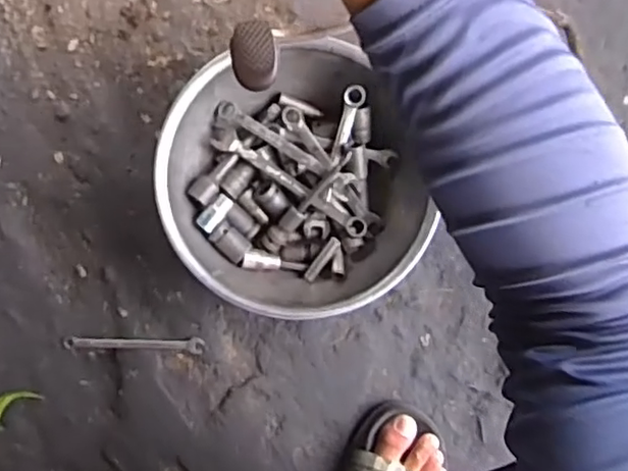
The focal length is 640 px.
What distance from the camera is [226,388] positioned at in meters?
0.686

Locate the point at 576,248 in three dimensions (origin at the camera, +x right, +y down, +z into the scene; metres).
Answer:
(0.103, 0.005, 0.251)

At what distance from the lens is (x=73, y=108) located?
0.671 m

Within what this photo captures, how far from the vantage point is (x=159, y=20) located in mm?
673

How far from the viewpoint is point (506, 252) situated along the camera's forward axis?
26.8 centimetres

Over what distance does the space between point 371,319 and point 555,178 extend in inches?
18.11

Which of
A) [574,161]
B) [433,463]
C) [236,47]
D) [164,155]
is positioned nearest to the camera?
[574,161]

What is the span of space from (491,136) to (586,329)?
89mm

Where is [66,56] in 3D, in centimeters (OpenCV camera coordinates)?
(-25.9, -18.8, 66.9)

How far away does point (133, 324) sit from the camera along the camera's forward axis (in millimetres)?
679

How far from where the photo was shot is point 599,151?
24.7 centimetres

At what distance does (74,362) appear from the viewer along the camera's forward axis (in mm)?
677

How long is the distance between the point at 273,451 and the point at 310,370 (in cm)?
9.5

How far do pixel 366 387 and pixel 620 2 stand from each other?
512mm

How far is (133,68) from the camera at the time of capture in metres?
0.672

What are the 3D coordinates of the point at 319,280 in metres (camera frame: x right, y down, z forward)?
(0.006, 0.047, 0.656)

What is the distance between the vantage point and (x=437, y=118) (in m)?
0.257

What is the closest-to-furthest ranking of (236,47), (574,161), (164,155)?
(574,161)
(236,47)
(164,155)

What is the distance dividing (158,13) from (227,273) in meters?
0.285

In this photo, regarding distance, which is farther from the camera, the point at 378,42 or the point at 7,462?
the point at 7,462

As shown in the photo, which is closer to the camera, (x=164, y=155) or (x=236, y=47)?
(x=236, y=47)

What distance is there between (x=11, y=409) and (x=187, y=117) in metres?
0.362

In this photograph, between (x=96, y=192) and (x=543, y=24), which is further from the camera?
(x=96, y=192)
